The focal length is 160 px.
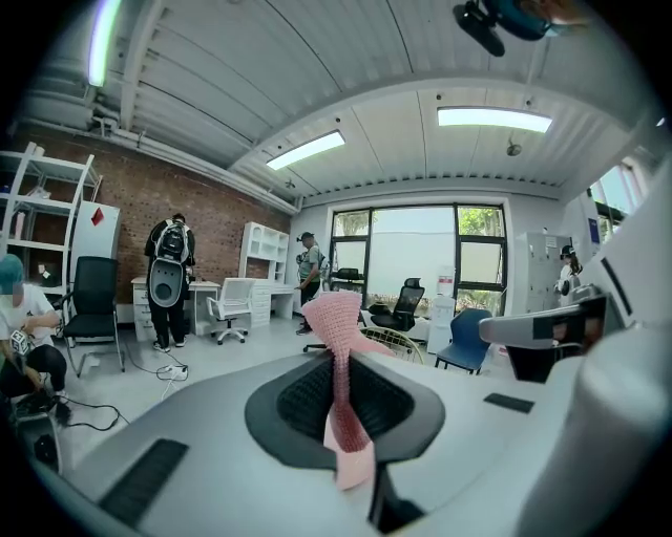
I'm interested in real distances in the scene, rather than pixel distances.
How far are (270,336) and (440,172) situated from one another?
3814 millimetres

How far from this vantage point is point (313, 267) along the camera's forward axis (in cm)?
242.7

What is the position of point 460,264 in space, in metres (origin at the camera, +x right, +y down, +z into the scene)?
(2.148, -0.119, 2.387)

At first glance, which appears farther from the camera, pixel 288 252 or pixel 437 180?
pixel 288 252

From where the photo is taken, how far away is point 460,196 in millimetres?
2188

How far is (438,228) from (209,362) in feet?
12.769

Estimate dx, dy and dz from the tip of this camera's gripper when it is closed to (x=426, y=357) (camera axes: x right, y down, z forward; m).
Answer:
(1.231, 1.145, 1.783)

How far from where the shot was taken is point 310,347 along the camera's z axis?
1903 mm

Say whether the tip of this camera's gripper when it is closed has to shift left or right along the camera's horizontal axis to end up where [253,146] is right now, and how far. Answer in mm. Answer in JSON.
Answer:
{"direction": "left", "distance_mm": 1221}

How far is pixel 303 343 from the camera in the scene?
216.7 cm

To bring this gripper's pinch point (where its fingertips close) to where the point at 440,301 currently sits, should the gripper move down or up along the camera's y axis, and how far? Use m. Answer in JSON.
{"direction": "down", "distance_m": 0.373}

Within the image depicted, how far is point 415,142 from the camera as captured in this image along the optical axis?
5.408ft

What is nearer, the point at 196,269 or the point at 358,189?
the point at 196,269

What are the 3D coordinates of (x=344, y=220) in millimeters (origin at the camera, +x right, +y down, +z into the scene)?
(160, -1171, 3547)

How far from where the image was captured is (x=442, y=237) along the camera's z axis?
8.414 ft

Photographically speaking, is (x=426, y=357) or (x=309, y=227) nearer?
(x=426, y=357)

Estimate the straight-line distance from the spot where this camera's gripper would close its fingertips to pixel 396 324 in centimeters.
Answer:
228.0

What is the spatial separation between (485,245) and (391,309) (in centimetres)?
211.0

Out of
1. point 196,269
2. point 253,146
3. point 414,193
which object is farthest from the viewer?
point 414,193

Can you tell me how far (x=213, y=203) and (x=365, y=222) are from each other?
9.744ft

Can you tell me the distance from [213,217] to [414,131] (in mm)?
3318

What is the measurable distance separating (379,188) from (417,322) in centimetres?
252.5

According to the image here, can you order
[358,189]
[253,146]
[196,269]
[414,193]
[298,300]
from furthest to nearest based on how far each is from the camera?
[298,300], [358,189], [414,193], [196,269], [253,146]

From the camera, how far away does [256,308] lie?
8.160 feet

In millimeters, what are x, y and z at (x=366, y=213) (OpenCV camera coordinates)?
(629, -1266, 3299)

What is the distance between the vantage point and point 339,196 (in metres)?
3.197

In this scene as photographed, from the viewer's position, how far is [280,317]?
3229mm
